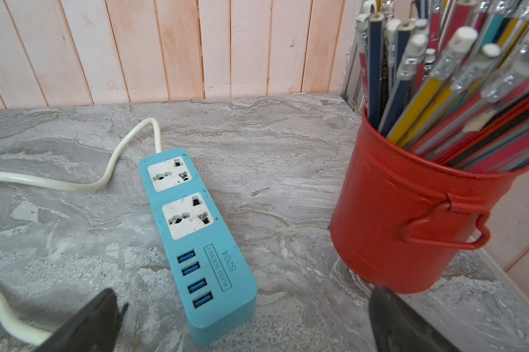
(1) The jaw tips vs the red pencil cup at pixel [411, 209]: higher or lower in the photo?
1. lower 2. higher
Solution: 1
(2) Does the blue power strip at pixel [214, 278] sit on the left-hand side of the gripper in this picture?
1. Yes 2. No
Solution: 1
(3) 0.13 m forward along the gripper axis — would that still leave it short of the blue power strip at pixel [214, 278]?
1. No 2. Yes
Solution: 1
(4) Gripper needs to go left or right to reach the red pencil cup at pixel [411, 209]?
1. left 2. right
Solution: 2
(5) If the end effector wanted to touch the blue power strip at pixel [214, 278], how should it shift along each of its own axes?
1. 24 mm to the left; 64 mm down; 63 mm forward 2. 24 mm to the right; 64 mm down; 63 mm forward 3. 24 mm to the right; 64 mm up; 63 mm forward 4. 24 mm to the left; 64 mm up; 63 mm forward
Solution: 1
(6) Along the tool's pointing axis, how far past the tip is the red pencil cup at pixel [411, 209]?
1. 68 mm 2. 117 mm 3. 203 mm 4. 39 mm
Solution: 1
